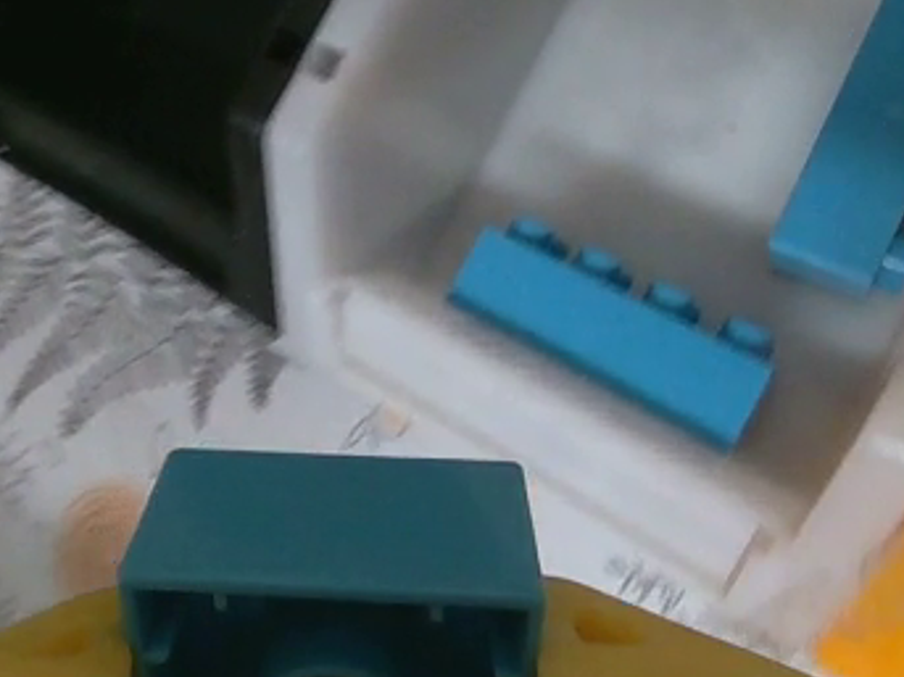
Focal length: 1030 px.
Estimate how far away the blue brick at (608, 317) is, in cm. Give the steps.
Actual span ≈ 6.3 cm
Endpoints: (475, 246), (761, 399)
Span in the image = √((761 − 475)² + (399 − 246)²) = 324 px
Distance from the camera = focal length × actual span / span in the image = 1030 × 6.3 / 324 = 20.0 cm
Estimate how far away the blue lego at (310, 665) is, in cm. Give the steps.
Actual span ≈ 3.0 cm
Endpoints: (135, 665), (536, 665)
Span in the image = 536 − 135 = 401 px
Distance from the camera = focal length × actual span / span in the image = 1030 × 3.0 / 401 = 7.7 cm
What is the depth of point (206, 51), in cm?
29.7
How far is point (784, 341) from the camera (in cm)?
21.9
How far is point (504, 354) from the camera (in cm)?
20.4
